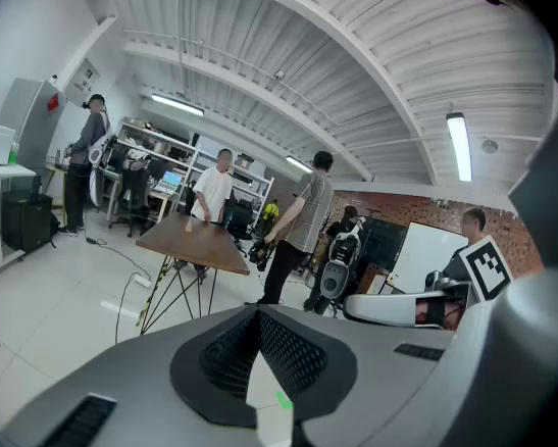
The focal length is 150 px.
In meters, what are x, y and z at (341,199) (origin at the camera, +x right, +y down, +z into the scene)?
(1.771, -0.679, 4.255)

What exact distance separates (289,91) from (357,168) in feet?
7.350

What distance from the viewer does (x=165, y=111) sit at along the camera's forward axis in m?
2.860

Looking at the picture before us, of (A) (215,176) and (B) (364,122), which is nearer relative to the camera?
(A) (215,176)

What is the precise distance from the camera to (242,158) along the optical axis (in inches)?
141.20

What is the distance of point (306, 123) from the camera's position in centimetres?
248.8

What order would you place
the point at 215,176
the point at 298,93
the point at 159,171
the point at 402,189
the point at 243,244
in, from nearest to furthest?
1. the point at 215,176
2. the point at 298,93
3. the point at 159,171
4. the point at 402,189
5. the point at 243,244

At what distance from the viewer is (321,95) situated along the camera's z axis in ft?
6.266

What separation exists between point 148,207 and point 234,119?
292.9 centimetres

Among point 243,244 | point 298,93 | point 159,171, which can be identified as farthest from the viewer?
point 243,244

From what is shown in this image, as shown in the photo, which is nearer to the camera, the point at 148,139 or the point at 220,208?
the point at 220,208

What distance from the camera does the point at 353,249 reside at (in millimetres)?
1942

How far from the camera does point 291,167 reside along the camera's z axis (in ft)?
15.998

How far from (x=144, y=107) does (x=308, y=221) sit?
16.219ft

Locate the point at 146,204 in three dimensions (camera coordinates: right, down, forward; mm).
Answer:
(-2032, -305, 1865)

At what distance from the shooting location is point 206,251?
0.824 metres

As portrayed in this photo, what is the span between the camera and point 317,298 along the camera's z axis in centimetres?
208.4

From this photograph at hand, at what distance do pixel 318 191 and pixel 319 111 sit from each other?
2004mm

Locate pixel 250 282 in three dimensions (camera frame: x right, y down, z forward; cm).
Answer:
(-43.3, 91.8, 227.1)

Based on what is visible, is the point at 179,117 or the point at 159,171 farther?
the point at 179,117

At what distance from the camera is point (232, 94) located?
2.367 metres

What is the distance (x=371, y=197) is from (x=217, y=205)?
3500mm

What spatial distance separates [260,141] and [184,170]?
6.883 feet
